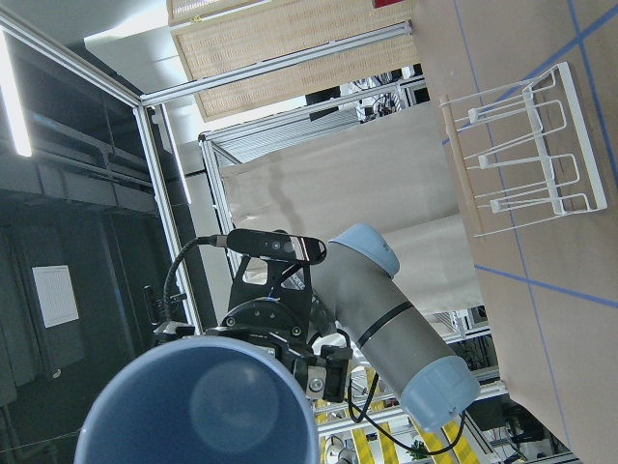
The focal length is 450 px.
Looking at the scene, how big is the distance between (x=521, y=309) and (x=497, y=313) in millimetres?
211

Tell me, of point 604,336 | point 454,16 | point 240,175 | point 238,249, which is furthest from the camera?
point 240,175

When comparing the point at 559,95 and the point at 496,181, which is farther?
the point at 496,181

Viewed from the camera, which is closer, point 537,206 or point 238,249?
point 238,249

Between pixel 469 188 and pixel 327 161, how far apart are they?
1.24 metres

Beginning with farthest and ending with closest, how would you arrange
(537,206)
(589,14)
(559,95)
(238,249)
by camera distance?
(537,206) > (559,95) > (589,14) > (238,249)

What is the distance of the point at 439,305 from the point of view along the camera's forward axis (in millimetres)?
1853

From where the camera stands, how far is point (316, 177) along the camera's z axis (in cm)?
194.8

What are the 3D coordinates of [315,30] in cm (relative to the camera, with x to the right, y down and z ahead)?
(2.3, -77.4, 172.5)

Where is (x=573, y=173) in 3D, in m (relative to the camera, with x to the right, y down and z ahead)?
(0.431, -0.093, 0.726)

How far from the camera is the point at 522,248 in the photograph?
1.01 metres

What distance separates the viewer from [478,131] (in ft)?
3.58

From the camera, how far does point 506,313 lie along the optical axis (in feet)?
4.06

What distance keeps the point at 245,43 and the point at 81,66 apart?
0.79 metres

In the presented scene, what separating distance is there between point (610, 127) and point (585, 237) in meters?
0.21

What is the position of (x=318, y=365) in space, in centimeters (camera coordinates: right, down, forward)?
(0.6, 9.0, 29.5)

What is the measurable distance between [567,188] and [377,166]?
46.58 inches

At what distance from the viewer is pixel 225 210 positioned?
2052 mm

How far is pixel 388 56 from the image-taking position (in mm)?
1832

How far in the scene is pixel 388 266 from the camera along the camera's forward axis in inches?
18.70

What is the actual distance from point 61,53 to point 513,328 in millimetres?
1332

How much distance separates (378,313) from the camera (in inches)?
17.35

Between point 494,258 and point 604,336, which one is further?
point 494,258
